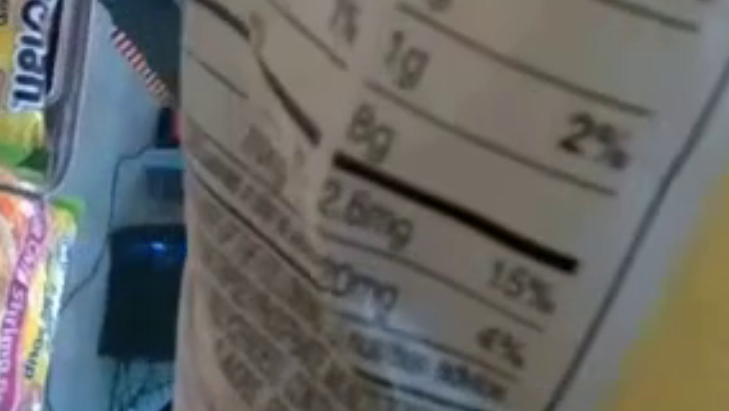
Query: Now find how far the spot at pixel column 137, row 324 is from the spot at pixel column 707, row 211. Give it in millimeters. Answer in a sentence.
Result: The vector from the spot at pixel column 707, row 211 to the spot at pixel column 137, row 324 has a length of 2669 millimeters.
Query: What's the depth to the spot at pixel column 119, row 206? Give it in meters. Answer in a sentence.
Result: The camera is separated from the spot at pixel column 119, row 206 by 2.92 meters.
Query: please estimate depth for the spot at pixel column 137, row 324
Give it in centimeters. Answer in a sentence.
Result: The z-distance from the camera to the spot at pixel column 137, row 324 is 259 centimeters.
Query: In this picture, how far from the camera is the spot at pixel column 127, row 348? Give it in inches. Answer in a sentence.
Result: In camera coordinates, the spot at pixel column 127, row 348 has a depth of 100 inches.
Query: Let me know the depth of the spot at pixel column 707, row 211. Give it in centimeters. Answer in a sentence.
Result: Relative to the camera, the spot at pixel column 707, row 211 sits at a depth of 5 centimeters.
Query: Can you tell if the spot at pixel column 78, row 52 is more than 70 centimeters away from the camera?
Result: nope
